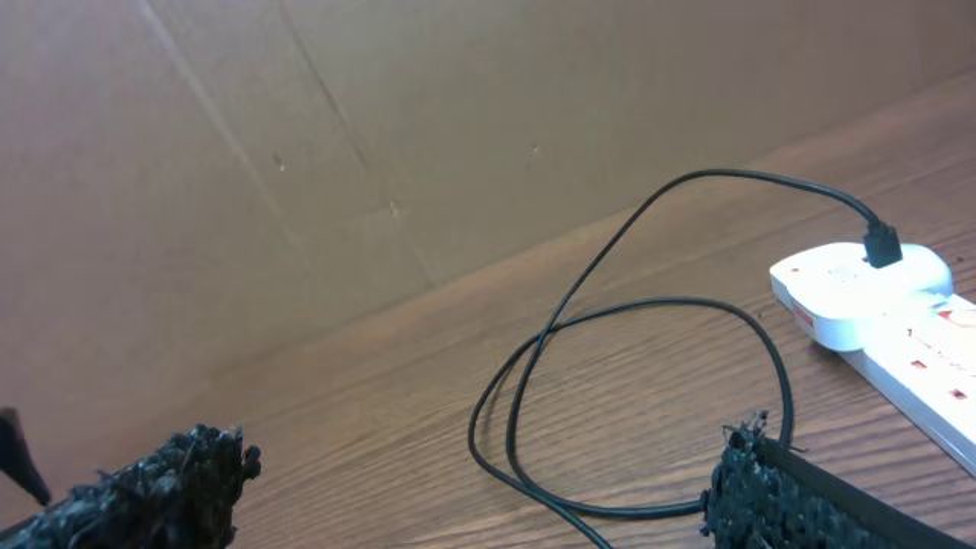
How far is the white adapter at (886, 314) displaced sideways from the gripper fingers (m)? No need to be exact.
right by 0.21 m
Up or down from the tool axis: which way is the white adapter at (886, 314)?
down
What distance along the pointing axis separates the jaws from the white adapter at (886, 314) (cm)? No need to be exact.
16 cm
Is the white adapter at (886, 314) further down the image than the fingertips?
no
